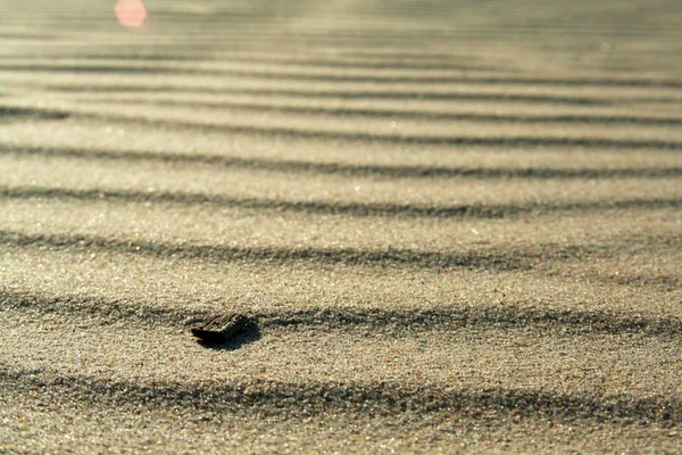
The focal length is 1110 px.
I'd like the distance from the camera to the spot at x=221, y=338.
The spot at x=221, y=338 sits about 41.4 centimetres away.

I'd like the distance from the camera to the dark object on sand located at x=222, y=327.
The dark object on sand located at x=222, y=327 sits about 41.7 centimetres away.

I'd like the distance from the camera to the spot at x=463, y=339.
The spot at x=463, y=339 sits about 42.2 centimetres away.

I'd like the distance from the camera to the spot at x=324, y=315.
The spot at x=324, y=315 sits about 43.3 centimetres away.

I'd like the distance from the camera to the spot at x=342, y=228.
The spot at x=342, y=228 sits about 50.5 centimetres away.

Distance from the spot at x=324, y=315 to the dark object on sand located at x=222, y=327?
They're about 4.1 centimetres apart.

